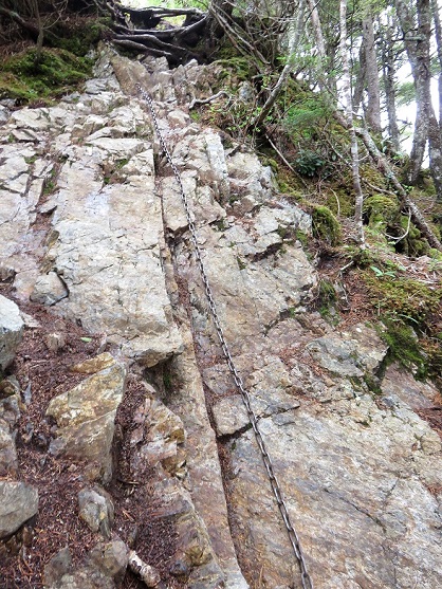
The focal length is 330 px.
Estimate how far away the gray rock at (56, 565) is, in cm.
184.2
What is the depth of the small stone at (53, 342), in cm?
334.2
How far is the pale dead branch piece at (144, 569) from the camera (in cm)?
209.2
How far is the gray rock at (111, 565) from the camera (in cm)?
198.7
